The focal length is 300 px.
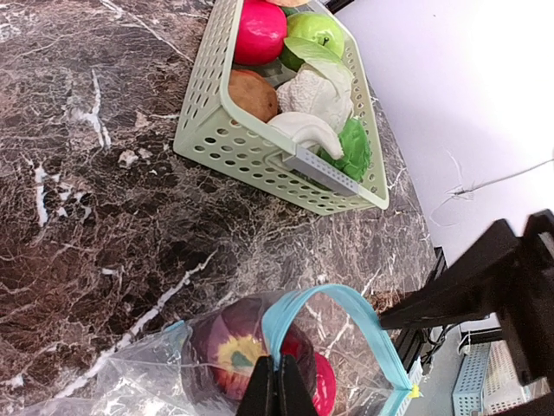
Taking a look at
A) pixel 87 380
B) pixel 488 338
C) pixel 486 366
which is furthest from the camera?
pixel 488 338

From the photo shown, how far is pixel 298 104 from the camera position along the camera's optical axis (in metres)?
0.247

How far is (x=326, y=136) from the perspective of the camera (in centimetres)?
21.8

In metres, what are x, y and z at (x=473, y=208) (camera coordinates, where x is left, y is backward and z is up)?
(-0.506, -0.620, 0.002)

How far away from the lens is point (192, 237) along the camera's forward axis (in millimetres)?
220

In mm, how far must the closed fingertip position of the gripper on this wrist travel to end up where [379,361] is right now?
99

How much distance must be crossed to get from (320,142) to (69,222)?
0.187m

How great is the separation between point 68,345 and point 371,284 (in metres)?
0.360

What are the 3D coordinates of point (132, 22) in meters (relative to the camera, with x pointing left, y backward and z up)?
(0.132, -0.225, 0.179)

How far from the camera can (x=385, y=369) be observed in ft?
0.506

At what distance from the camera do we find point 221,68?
0.175 meters

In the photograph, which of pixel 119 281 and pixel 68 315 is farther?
pixel 119 281

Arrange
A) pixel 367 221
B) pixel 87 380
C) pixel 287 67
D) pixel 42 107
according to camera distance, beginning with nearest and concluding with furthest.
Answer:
pixel 87 380 < pixel 42 107 < pixel 287 67 < pixel 367 221

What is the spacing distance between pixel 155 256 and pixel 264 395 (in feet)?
0.493

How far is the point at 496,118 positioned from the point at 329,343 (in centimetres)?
62.8

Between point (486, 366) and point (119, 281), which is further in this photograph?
point (486, 366)

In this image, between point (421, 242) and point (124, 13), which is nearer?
point (124, 13)

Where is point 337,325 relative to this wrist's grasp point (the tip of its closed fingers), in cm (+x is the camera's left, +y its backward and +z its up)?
(-7.3, -21.7, -7.6)

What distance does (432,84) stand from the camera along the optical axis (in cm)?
60.9

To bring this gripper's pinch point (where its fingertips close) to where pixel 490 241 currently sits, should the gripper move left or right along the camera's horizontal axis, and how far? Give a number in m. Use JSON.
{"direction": "right", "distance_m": 0.099}

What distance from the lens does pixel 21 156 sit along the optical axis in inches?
5.58

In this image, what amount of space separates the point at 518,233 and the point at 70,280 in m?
0.832

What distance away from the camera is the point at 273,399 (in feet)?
0.228

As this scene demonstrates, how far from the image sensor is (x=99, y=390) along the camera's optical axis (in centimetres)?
13.9

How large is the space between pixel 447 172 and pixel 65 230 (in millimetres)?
757

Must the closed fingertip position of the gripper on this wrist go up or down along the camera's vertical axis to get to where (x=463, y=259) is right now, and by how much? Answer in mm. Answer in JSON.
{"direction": "up", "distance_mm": 31}

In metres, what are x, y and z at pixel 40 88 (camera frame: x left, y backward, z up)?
(0.165, -0.157, 0.086)
